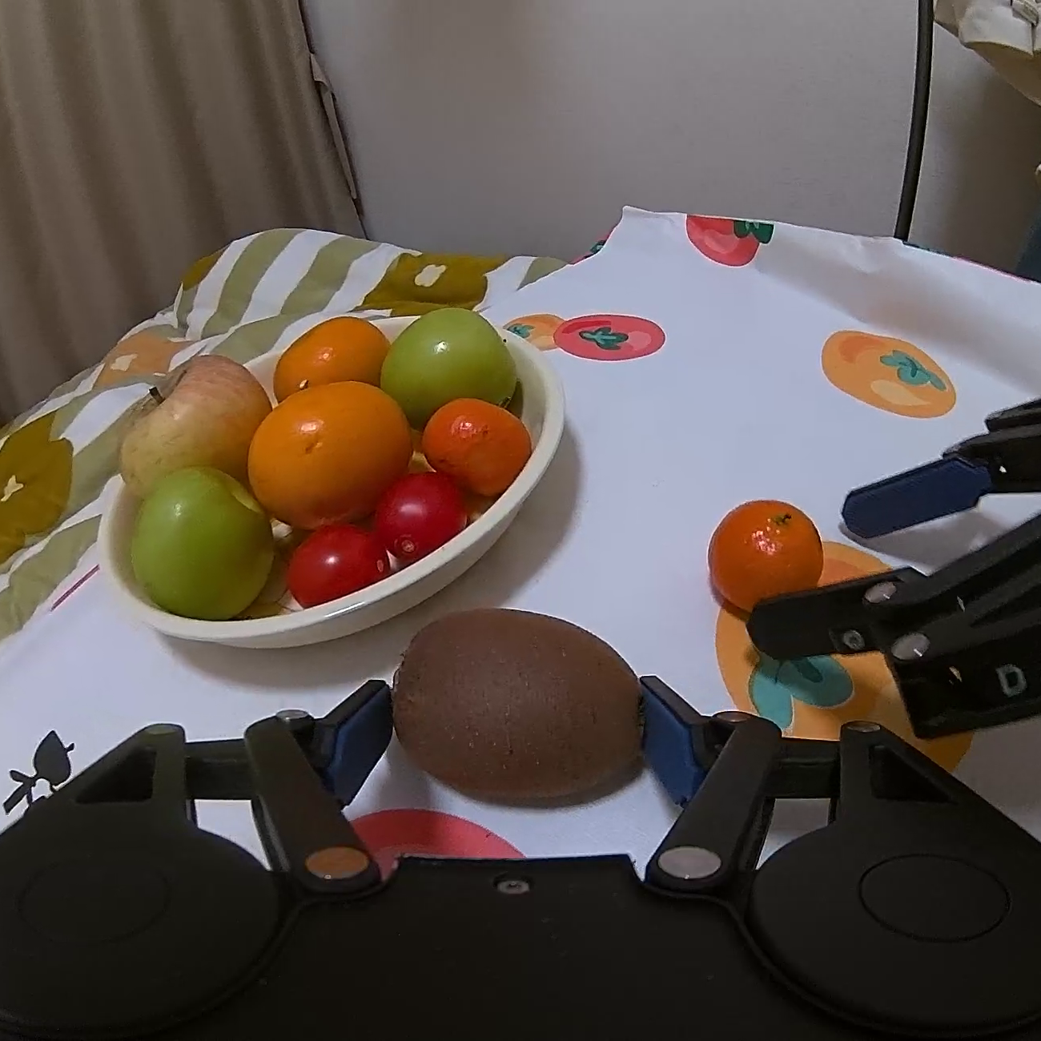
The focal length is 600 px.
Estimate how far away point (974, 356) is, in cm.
25.5
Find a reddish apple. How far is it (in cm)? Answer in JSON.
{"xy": [202, 413], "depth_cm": 20.1}
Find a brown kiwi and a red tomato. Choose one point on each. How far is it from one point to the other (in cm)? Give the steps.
Brown kiwi: at (510, 706), depth ≈ 12.9 cm
Red tomato: at (421, 511), depth ≈ 19.1 cm
Offset in the image plane ≈ 5.6 cm
Depth offset = 19.1 − 12.9 = 6.2 cm
Total distance = √(offset in the image plane² + depth offset²) = √(5.6² + 6.2²) = 8.4 cm
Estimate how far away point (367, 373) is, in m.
0.251
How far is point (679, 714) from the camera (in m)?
0.117
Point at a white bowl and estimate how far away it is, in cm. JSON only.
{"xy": [345, 616], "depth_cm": 16.2}
